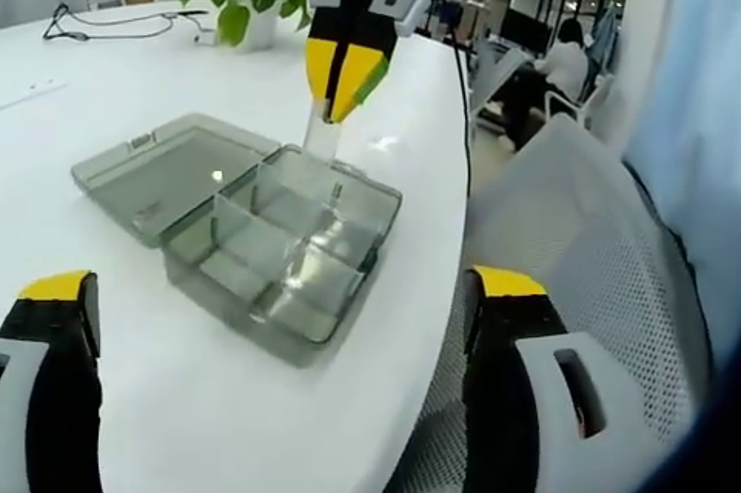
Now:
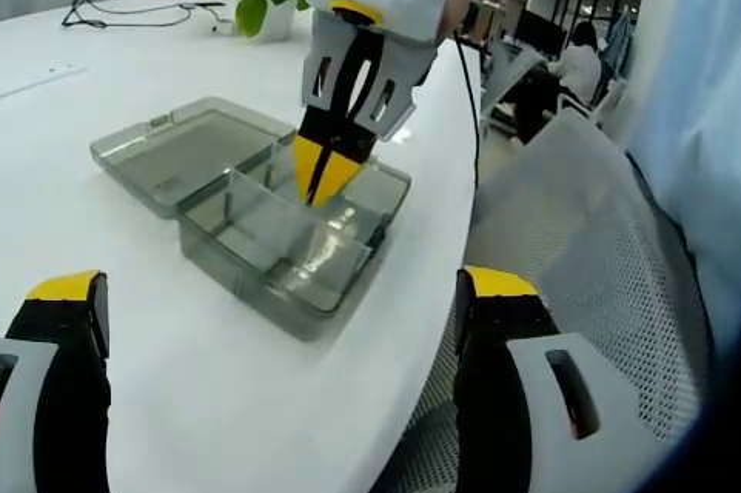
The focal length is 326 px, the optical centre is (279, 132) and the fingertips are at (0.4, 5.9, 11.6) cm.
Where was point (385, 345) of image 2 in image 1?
[381, 369]
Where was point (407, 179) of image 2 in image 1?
[398, 195]
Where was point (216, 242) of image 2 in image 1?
[200, 272]
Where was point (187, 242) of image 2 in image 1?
[172, 270]
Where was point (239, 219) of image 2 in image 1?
[227, 242]
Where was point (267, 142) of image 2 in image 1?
[252, 161]
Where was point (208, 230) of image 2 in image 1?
[191, 260]
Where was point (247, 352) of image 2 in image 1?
[239, 381]
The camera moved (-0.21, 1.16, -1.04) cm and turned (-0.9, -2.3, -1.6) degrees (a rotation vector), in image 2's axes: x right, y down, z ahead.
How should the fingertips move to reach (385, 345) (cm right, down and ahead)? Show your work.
In image 1: (381, 369)
Lens distortion: too large to triangulate
Depth ≈ 17.1 cm
Right of the camera ≈ 7.0 cm
Down from the camera ≈ 14.0 cm
From the fingertips = (right, down, depth) - fingertips = (7.0, 14.0, 17.1) - (0.4, 5.9, 11.6) = (6.6, 8.1, 5.5) cm
Between the fingers? no
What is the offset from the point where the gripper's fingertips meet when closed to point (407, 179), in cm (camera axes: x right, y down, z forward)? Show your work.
In image 1: (398, 195)
Lens distortion: too large to triangulate
Depth ≈ 26.0 cm
Right of the camera ≈ 10.9 cm
Down from the camera ≈ 4.0 cm
From the fingertips = (right, down, depth) - fingertips = (10.9, 4.0, 26.0) - (0.4, 5.9, 11.6) = (10.5, -1.9, 14.4) cm
Between the fingers? no
